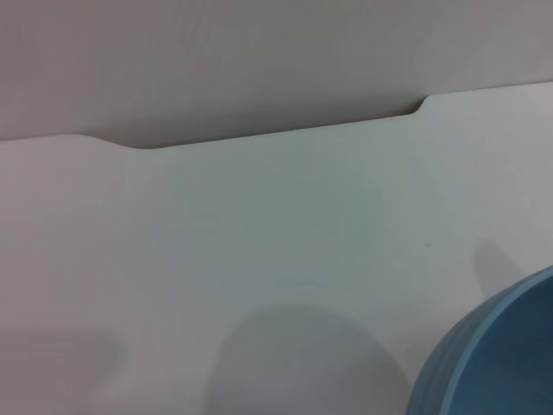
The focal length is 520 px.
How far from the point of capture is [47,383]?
28.6 cm

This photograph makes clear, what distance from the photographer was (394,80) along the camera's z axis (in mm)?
523

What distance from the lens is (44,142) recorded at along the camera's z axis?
0.387 m

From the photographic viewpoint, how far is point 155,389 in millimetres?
299

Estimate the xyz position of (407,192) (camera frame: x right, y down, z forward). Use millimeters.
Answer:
(123, -16, 473)

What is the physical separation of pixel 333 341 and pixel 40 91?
266 millimetres

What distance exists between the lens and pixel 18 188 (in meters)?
0.359

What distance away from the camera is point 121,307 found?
323 mm

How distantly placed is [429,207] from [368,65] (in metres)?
0.140

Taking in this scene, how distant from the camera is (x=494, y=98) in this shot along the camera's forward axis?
2.042ft

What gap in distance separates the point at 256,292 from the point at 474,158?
1.002 ft

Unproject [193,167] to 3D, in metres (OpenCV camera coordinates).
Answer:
(-0.060, -0.033, 0.409)

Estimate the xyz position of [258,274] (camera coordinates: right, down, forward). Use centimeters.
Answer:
(-0.8, 4.5, 36.7)

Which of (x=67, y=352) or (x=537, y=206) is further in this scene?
(x=537, y=206)

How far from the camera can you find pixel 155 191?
0.384m

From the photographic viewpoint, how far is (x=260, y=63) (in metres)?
0.427

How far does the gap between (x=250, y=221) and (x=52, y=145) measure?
15.5 centimetres

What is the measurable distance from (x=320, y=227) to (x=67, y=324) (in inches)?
7.71

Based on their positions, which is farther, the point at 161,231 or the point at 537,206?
the point at 537,206

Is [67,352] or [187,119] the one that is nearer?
[67,352]

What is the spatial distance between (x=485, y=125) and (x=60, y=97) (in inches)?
17.18
